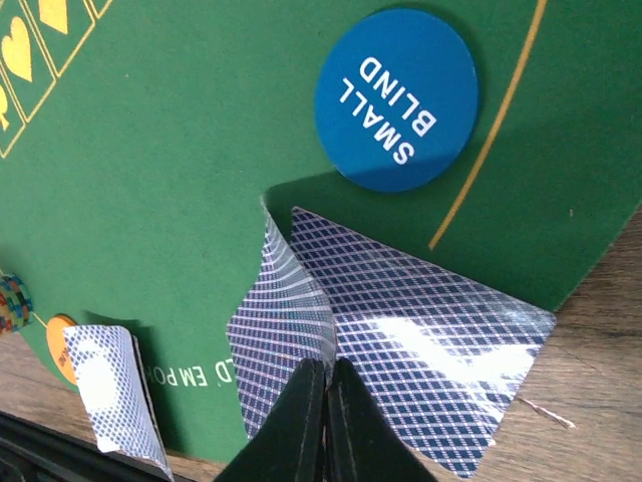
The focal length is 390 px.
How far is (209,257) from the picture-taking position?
169 millimetres

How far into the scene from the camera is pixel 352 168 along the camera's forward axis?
0.398 ft

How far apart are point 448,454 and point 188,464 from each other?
0.164 m

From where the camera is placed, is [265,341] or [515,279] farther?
[265,341]

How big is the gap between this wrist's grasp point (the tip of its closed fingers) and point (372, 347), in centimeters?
3.7

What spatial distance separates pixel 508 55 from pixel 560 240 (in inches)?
1.90

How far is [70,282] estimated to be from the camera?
0.239 meters

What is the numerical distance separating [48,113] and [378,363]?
212mm

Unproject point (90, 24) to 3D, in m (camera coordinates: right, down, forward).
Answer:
(-0.102, -0.097, 0.173)

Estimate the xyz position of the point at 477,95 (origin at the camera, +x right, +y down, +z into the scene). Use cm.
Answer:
(4.1, -3.7, 9.9)

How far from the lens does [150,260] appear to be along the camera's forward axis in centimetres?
19.1

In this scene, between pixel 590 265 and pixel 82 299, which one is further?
pixel 82 299

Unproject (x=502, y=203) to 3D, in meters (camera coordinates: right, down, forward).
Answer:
(0.049, -0.010, 0.104)

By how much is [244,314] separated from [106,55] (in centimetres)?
13.0

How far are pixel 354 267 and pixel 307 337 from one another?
27 millimetres

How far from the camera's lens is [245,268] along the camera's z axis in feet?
0.523

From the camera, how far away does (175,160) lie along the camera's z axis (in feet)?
0.544

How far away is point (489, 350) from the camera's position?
11.3cm

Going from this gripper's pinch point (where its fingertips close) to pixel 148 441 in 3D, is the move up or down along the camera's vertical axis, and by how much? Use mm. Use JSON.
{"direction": "down", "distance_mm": 74}

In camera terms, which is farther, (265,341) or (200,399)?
(200,399)

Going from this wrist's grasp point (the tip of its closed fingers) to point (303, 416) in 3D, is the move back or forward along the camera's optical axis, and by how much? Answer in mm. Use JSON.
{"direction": "back", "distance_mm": 28}

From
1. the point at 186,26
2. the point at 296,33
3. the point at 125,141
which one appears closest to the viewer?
the point at 296,33

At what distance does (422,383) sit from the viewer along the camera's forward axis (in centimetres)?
12.4

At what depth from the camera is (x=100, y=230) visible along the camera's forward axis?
208 mm

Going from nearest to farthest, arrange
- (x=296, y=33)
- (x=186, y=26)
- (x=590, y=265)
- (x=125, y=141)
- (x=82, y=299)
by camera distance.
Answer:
(x=590, y=265) → (x=296, y=33) → (x=186, y=26) → (x=125, y=141) → (x=82, y=299)

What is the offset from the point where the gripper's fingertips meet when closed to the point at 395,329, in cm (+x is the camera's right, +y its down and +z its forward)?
(2.3, -0.6, 3.0)

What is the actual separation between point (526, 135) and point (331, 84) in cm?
5.6
